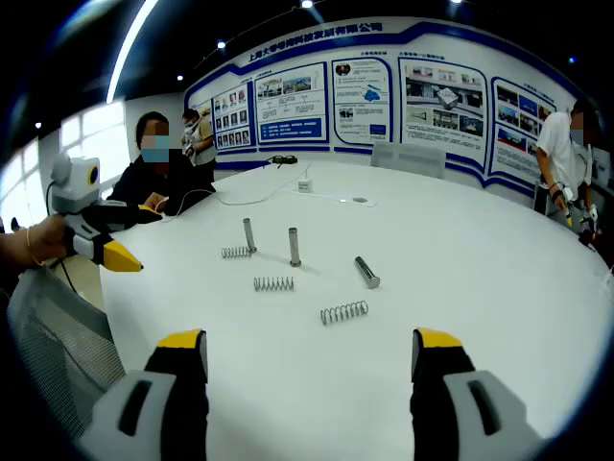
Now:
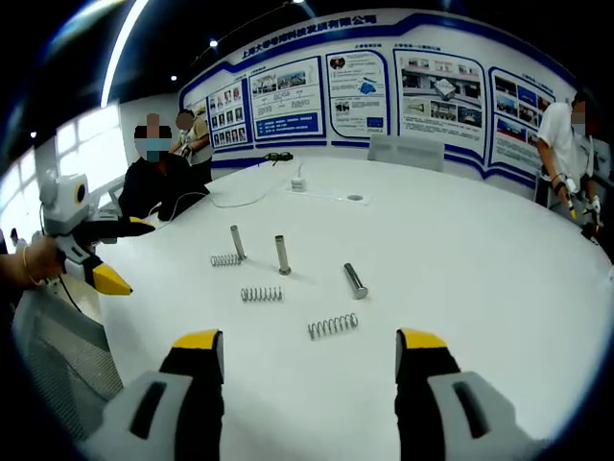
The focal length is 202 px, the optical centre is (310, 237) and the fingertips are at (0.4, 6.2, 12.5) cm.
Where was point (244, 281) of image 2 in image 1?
[255, 272]
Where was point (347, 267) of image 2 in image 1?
[358, 260]
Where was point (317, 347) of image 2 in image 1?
[329, 333]
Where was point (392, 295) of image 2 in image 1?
[401, 286]
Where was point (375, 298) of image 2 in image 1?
[386, 287]
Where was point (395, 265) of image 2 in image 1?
[403, 260]
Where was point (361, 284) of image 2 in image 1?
[373, 275]
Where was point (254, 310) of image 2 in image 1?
[265, 299]
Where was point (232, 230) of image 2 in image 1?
[244, 222]
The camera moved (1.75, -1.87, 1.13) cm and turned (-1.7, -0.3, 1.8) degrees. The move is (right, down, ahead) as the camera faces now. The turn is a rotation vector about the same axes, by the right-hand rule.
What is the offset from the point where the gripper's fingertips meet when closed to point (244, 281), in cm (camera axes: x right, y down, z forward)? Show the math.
Same point in image 1: (255, 272)
Lens distortion: too large to triangulate
Estimated depth ≈ 27.0 cm
Right of the camera ≈ -9.4 cm
Down from the camera ≈ 6.2 cm
Offset = (right, down, depth) − fingertips = (-9.4, 6.2, 27.0) − (0.4, 6.2, 12.5) = (-9.8, 0.0, 14.5) cm
Would the fingertips close on that exact spot? no
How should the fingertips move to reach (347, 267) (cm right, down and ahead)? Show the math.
Same point in image 1: (358, 260)
Lens distortion: small
Without the rotation = (358, 260) rotated by (1.7, 0.3, -1.8) degrees = (360, 252)
Disparity in y = 252 − 267 = -15 px
Pixels from centre = 252 − 237 = 15 px
Depth = (focal length × move down − pixels from centre × move ahead) / disparity = (202 × (-1.87) − 15 × 1.13) / (-15) = (-377.74 − 16.95) / (-15) = -394.69 / (-15) = 26.3 cm
Right of the camera = (x − centre x) × depth / focal length = (347 − 310) × 26.3 / 202 = 4.8 cm
Down from the camera = (y − centre y) × depth / focal length = (267 − 237) × 26.3 / 202 = 3.9 cm
Offset = (right, down, depth) − fingertips = (4.8, 3.9, 26.3) − (0.4, 6.2, 12.5) = (4.4, -2.3, 13.8) cm
Would the fingertips close on that exact spot? no
